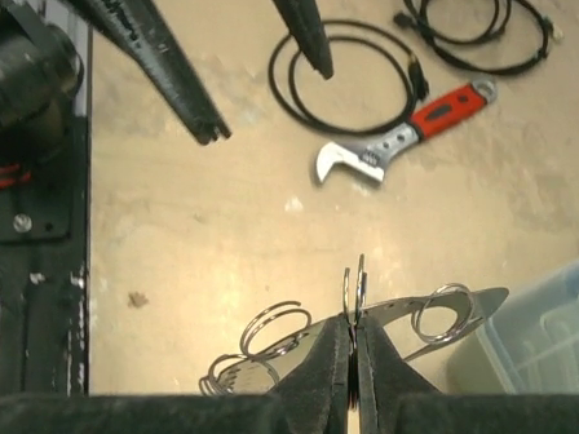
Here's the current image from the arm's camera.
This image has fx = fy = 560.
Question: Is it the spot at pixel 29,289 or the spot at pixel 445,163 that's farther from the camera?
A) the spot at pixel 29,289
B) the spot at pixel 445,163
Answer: B)

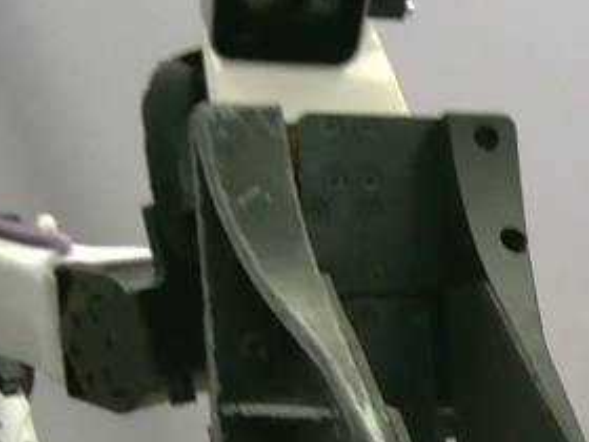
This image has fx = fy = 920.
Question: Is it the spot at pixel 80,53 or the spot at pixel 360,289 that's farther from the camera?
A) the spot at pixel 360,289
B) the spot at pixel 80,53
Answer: B)

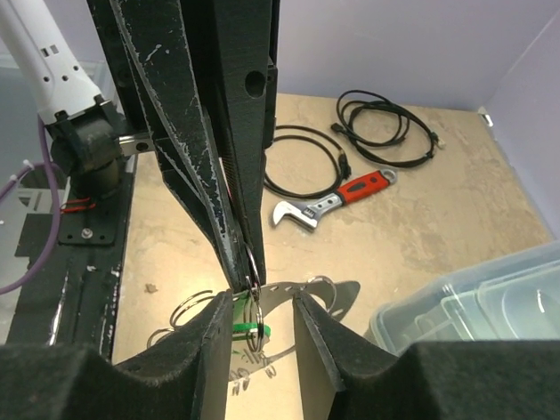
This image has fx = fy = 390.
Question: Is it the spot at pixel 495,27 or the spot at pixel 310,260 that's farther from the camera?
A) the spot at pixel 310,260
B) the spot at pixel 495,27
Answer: B)

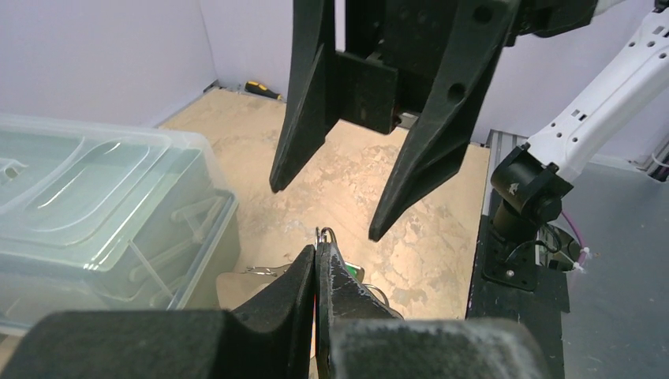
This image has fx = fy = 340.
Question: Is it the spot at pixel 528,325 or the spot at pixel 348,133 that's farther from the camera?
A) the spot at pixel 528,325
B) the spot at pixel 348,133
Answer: B)

